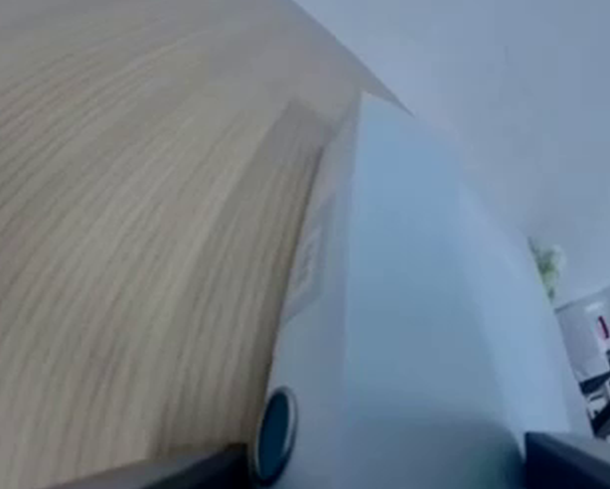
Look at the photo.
How far apart are pixel (489,163) and pixel (555,116) in real space, point to point?
19.8 cm

is pixel (573,118) closer than 30 cm to the camera
no

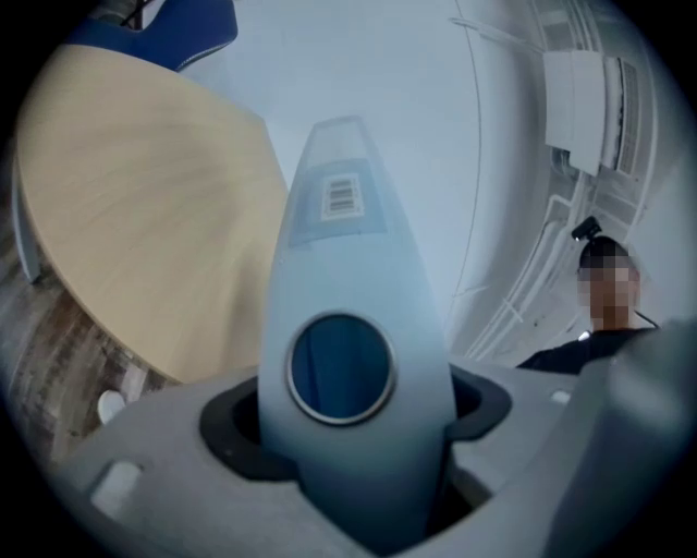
How far apart are pixel (481,233) and pixel (443,152) in real space, point to point?
100.3 cm

is pixel (439,231) closer than 270 cm to the camera
yes

